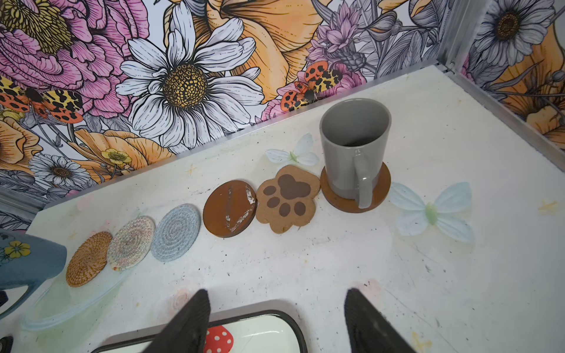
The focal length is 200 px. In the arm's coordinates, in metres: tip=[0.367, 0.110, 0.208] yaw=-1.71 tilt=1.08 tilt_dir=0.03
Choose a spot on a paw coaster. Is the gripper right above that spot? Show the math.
Paw coaster: at (285, 199)
Spot straight below the gripper: (322, 316)
Gap right in the image: about -0.042 m
Gap up in the image: about 0.168 m
Image right, in the arm's axes = (cos(yaw), sin(yaw)) = (cos(-1.71), sin(-1.71)) = (-0.139, -0.990)
Image up, in the arm's axes = (-sin(yaw), cos(yaw)) = (0.990, -0.139)
Move = gap right * image right + gap up * image up = -0.042 * (-0.139, -0.990) + 0.168 * (0.990, -0.139) = (0.172, 0.018) m
Target = tip + move = (0.367, 0.110) + (0.172, 0.018) = (0.539, 0.128) m
Length of the move = sqrt(0.172^2 + 0.018^2) = 0.173 m
Lined up (within 0.02 m)? 0.173 >= 0.02, so no
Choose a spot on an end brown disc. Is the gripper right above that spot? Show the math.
End brown disc: at (339, 203)
Spot straight below the gripper: (322, 316)
Gap right in the image: about 0.046 m
Gap up in the image: about 0.144 m
Image right, in the arm's axes = (cos(yaw), sin(yaw)) = (cos(-1.71), sin(-1.71)) = (-0.139, -0.990)
Image up, in the arm's axes = (-sin(yaw), cos(yaw)) = (0.990, -0.139)
Move = gap right * image right + gap up * image up = 0.046 * (-0.139, -0.990) + 0.144 * (0.990, -0.139) = (0.136, -0.066) m
Target = tip + move = (0.367, 0.110) + (0.136, -0.066) = (0.503, 0.044) m
Length of the move = sqrt(0.136^2 + (-0.066)^2) = 0.151 m
Lined up (within 0.02 m)? 0.151 >= 0.02, so no
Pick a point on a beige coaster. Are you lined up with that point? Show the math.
Beige coaster: at (131, 243)
Spot straight below the gripper: (322, 316)
Gap right in the image: about -0.372 m
Gap up in the image: about 0.127 m
Image right, in the arm's axes = (cos(yaw), sin(yaw)) = (cos(-1.71), sin(-1.71)) = (-0.139, -0.990)
Image up, in the arm's axes = (-sin(yaw), cos(yaw)) = (0.990, -0.139)
Move = gap right * image right + gap up * image up = -0.372 * (-0.139, -0.990) + 0.127 * (0.990, -0.139) = (0.177, 0.351) m
Target = tip + move = (0.367, 0.110) + (0.177, 0.351) = (0.544, 0.461) m
Length of the move = sqrt(0.177^2 + 0.351^2) = 0.393 m
Lined up (within 0.02 m)? 0.393 >= 0.02, so no
